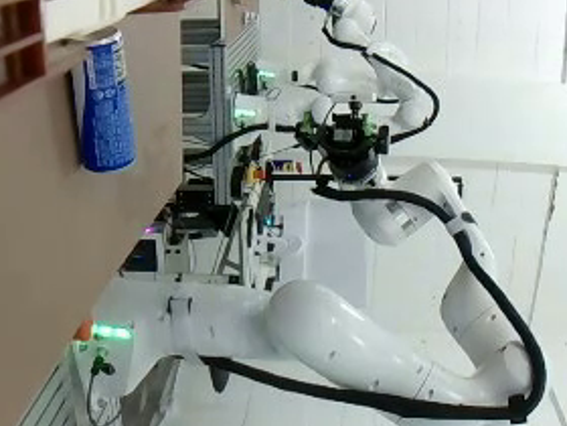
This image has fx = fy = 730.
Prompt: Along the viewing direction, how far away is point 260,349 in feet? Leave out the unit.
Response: 3.2

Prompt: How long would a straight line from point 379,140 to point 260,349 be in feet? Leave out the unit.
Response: 1.4

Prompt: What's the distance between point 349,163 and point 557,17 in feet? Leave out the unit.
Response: 8.4

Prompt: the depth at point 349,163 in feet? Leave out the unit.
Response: 4.0

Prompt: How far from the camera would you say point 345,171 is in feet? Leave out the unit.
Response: 4.1

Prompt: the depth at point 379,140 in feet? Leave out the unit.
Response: 4.0

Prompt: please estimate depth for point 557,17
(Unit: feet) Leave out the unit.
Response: 10.9

